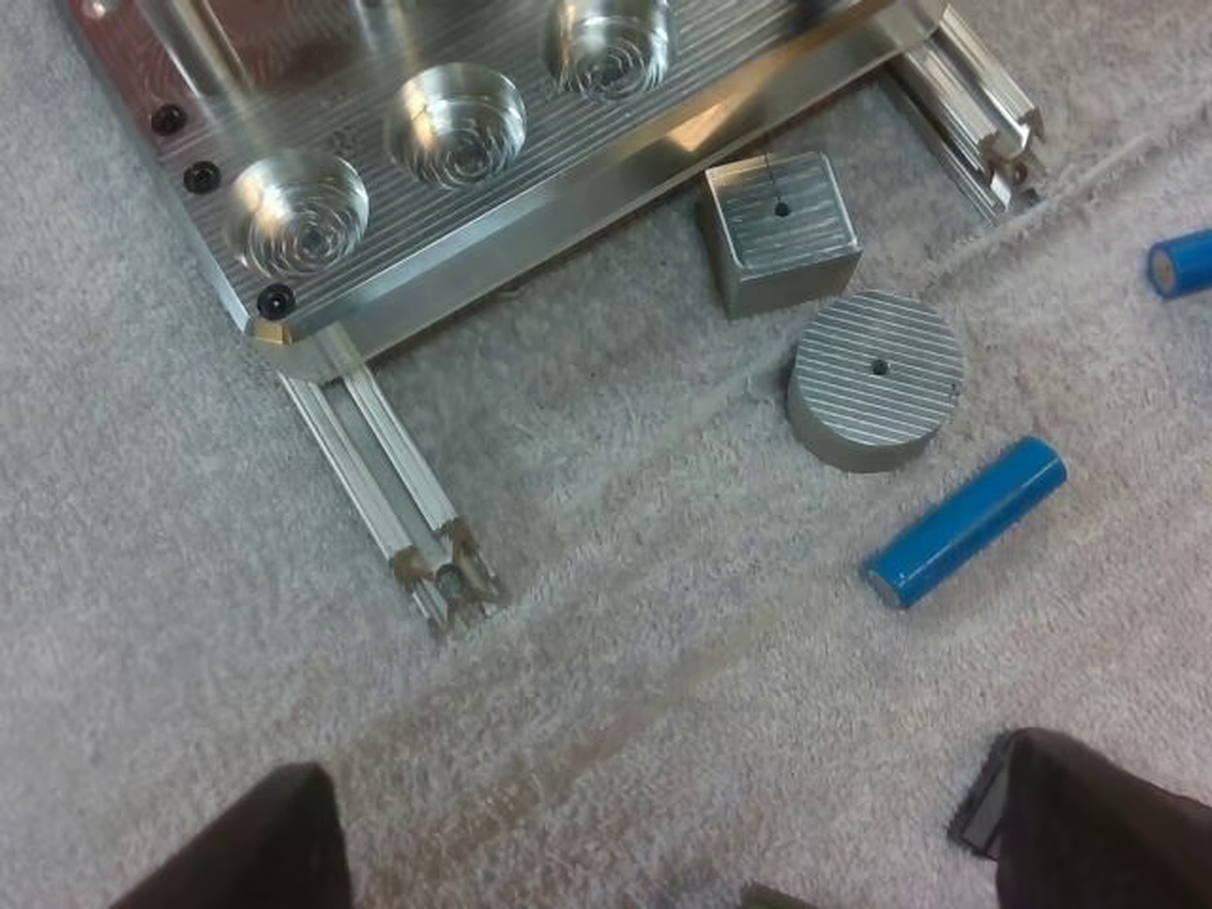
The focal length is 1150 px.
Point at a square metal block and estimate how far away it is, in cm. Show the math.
Pixel: (777, 228)
Edges: (758, 157), (799, 301)
Apparent size = sqrt((799 - 758)**2 + (301 - 157)**2) = 150 px
Actual size ~ 4.7 cm
Depth = focal length * actual size / apparent size = 1150 * 4.7 / 150 = 36.0 cm
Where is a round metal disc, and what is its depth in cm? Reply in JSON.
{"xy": [872, 372], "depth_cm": 34.3}
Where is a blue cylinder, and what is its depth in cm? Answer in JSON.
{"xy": [966, 521], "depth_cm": 34.2}
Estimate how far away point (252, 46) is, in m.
0.345
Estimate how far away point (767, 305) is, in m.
0.372
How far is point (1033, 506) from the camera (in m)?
0.348
